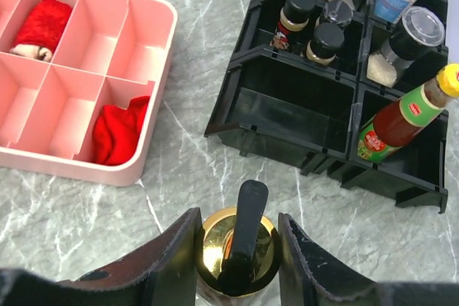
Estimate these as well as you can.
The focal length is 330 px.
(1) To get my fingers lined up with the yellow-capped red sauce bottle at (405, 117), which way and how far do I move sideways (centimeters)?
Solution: 17.0 cm right.
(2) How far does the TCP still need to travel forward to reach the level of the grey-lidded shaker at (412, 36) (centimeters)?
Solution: ~31.7 cm.
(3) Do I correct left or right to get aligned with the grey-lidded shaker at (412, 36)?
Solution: Right.
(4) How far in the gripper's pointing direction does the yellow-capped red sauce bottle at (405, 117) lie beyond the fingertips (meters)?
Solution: ~0.203 m.
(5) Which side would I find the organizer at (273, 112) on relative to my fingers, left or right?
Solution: Right.
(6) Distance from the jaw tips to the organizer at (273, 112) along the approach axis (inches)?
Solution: ~11.9 in.
